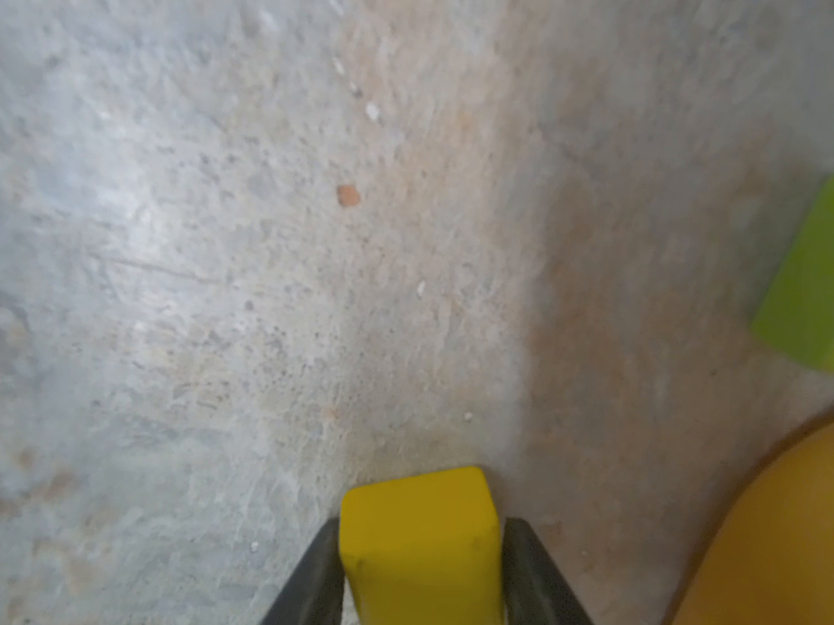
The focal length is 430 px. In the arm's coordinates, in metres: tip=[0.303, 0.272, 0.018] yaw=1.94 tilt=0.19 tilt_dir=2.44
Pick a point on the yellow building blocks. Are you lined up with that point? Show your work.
Yellow building blocks: pixel (419, 566)
Going straight down, the gripper lands at: (426, 538)
Offset right in the image: about -0.003 m
Offset up in the image: about 0.008 m, after correcting for the viewing angle (in raw pixels, the point is below the landing spot)
Image right, in the arm's axes = (cos(yaw), sin(yaw)) = (cos(1.94), sin(1.94)) = (-0.361, 0.933)
Image up, in the arm's axes = (-sin(yaw), cos(yaw)) = (-0.933, -0.361)
Move = offset right * image right + offset up * image up = -0.003 * (-0.361, 0.933) + 0.008 * (-0.933, -0.361) = (-0.006, -0.006) m
Goal = tip + move = (0.303, 0.272) + (-0.006, -0.006) = (0.297, 0.266) m
Length of the move = sqrt((-0.006)^2 + (-0.006)^2) = 0.008 m
Lined up (within 0.02 m)? 0.008 < 0.02, so yes
